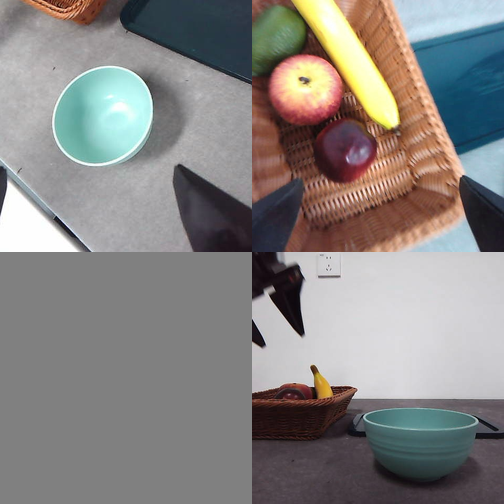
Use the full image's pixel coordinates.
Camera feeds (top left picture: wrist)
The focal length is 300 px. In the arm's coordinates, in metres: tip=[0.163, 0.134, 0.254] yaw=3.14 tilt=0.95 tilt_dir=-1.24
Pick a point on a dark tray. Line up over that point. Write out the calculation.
Dark tray: at (227, 15)
Spot straight below the gripper: (184, 234)
Error right in the picture ≈ 0.090 m
Error up in the picture ≈ 0.248 m
Picture right, in the arm's axes = (cos(yaw), sin(yaw)) = (cos(3.14), sin(3.14)) = (-1.000, 0.002)
Picture up, in the arm's axes = (-sin(yaw), cos(yaw)) = (-0.002, -1.000)
Move = error right × picture right + error up × picture up = 0.090 × (-1.000, 0.002) + 0.248 × (-0.002, -1.000) = (-0.090, -0.248) m
Target = tip + move = (0.163, 0.134) + (-0.090, -0.248) = (0.073, -0.114) m
Length of the move = √((-0.090)² + (-0.248)²) = 0.264 m
Lined up before moving (within 0.02 m)? 0.264 ≥ 0.02, so no
